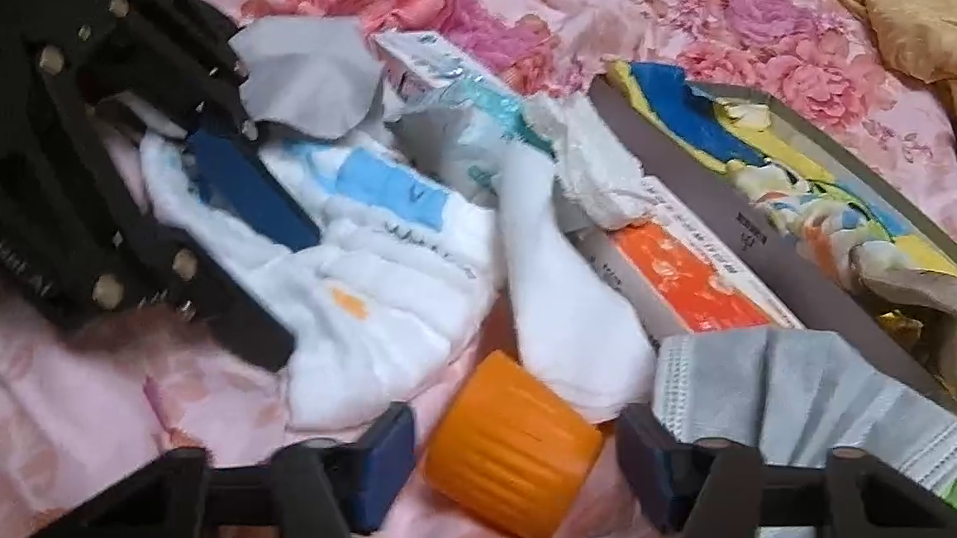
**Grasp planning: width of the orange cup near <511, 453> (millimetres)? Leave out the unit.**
38

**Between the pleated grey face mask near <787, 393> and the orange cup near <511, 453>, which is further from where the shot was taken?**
pleated grey face mask

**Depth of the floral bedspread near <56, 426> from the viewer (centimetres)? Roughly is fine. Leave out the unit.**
11

